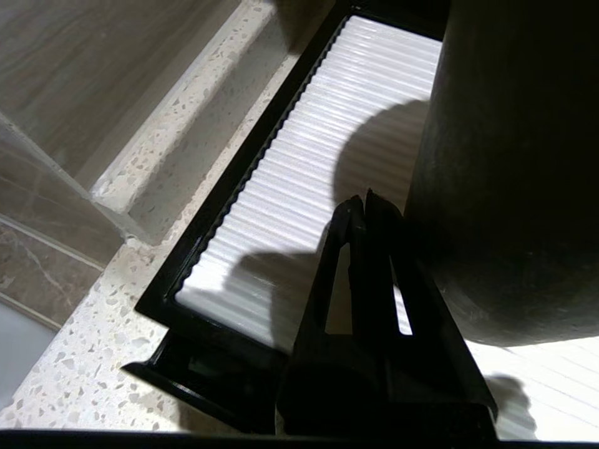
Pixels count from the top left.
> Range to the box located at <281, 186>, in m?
About 0.148 m
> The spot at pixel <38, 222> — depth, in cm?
About 50.9 cm
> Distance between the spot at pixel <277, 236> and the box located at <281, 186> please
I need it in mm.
About 20 mm
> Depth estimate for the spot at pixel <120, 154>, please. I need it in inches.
About 7.1 in
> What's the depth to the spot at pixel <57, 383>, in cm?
About 18.4 cm
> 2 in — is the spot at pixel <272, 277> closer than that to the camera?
No
